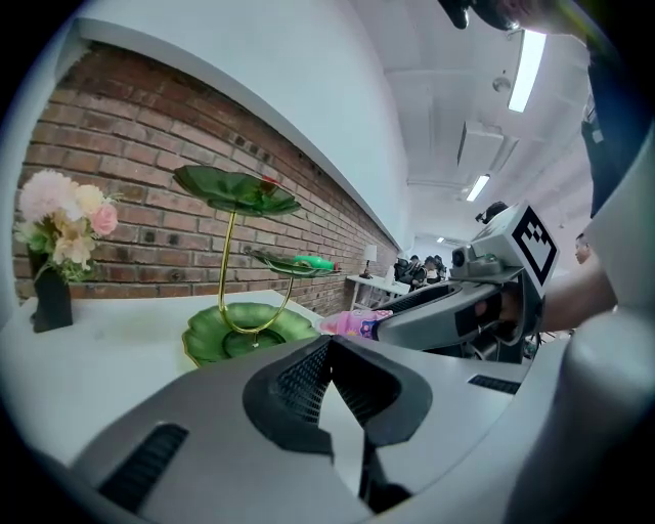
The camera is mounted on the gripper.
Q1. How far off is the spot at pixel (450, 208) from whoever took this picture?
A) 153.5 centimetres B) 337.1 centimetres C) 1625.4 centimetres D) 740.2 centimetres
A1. B

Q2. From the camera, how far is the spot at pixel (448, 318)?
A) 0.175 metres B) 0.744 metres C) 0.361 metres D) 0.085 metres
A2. D

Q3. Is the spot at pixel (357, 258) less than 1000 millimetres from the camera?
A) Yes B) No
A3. B

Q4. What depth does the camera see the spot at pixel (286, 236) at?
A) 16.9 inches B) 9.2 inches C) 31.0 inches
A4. C

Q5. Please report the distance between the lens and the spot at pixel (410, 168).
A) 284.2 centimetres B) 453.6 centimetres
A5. A

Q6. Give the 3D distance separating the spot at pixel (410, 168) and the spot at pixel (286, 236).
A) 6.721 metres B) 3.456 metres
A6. B

